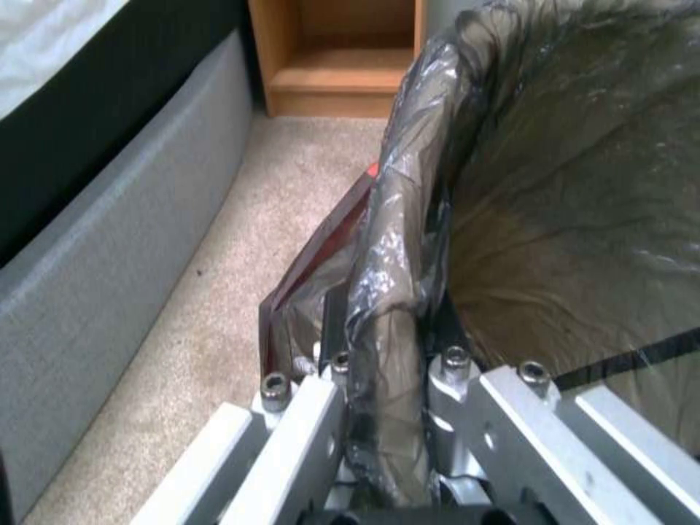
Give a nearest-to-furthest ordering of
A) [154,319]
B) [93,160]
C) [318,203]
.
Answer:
[93,160]
[154,319]
[318,203]

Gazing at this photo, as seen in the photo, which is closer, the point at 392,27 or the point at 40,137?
the point at 40,137

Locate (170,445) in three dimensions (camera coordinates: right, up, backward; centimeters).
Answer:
(-23.7, -18.3, -48.0)

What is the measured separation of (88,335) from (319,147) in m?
0.576

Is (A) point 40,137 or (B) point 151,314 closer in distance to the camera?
(A) point 40,137

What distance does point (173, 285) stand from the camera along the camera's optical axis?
638mm

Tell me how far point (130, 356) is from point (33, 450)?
0.146 meters

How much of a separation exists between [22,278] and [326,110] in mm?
723

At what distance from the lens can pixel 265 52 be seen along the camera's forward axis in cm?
93.1

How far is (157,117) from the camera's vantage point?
0.597 meters

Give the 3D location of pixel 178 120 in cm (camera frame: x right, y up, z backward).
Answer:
(-28.9, 18.2, -61.3)

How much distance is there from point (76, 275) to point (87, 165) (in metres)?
0.116

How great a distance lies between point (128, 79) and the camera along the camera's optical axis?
530 mm

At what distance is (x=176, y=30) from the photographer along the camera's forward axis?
0.623 m

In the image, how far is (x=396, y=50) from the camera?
1.031 metres

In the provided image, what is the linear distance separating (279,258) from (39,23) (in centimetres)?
39.8

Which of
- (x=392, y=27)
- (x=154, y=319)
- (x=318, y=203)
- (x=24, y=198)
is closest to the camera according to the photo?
(x=24, y=198)

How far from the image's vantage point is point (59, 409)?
450mm

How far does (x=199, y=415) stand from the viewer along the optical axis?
0.504 m

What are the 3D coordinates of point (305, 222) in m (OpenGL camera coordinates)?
(-0.087, 0.063, -0.732)

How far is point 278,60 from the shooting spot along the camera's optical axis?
99.0 centimetres

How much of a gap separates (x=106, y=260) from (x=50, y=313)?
0.276 feet

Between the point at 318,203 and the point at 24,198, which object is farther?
the point at 318,203
